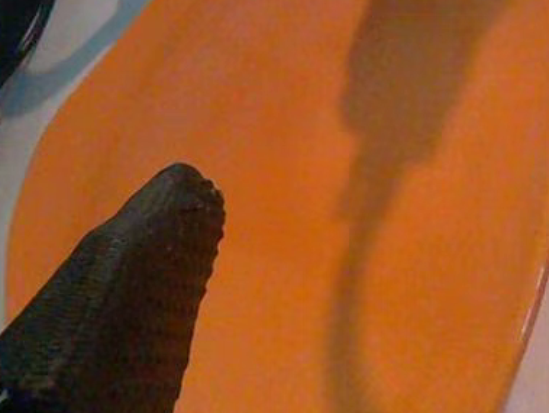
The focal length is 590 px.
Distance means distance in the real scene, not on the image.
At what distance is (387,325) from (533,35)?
66 millimetres

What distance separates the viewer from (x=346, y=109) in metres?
0.15

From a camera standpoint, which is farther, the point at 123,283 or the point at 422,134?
the point at 422,134

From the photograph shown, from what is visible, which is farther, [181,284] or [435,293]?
[435,293]

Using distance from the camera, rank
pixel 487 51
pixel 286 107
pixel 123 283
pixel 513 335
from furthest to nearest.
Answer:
pixel 286 107 → pixel 487 51 → pixel 513 335 → pixel 123 283

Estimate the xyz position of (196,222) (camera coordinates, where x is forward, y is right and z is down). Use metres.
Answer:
(0.094, -0.012, 0.003)

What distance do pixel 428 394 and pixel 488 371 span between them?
14 millimetres

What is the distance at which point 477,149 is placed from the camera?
0.376ft

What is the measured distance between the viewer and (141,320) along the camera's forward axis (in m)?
0.08

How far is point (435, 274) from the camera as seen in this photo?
115 millimetres

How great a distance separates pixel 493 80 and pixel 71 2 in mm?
328

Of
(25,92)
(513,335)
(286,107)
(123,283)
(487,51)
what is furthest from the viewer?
(25,92)

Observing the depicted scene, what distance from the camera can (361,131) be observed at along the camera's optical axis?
0.15 meters

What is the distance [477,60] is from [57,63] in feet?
0.97

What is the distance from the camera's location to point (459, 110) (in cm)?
12.2

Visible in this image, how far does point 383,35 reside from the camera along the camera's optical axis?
15.1 cm

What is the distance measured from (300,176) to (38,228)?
0.473 feet

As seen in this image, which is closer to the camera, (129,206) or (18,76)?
(129,206)

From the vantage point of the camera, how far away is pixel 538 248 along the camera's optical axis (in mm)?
96

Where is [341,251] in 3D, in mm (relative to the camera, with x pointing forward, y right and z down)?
(139, 16, 11)

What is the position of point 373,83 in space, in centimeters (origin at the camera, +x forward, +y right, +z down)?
(14.7, 2.5, -3.1)

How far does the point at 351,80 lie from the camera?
0.15 meters
